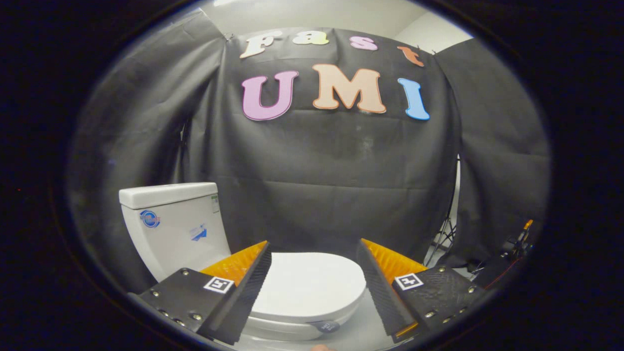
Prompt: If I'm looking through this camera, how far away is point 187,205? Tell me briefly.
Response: Roughly 0.335 m.

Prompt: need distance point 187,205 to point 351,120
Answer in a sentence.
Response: My estimate is 0.729 m.

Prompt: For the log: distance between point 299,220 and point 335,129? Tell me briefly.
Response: Around 0.490 m.

